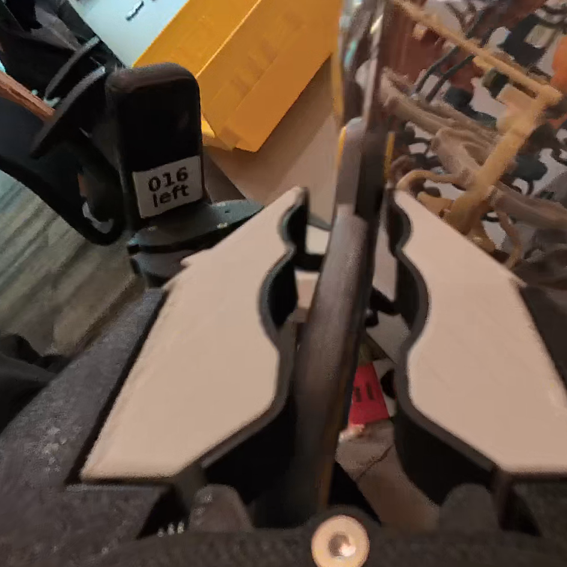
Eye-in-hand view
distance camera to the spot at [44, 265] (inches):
114.2
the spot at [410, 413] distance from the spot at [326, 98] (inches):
18.6
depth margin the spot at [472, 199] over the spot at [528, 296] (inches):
2.2
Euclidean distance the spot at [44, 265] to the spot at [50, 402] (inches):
121.2
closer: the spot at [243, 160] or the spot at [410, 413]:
spot at [410, 413]
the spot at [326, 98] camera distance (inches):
19.3
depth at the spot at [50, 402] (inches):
3.2
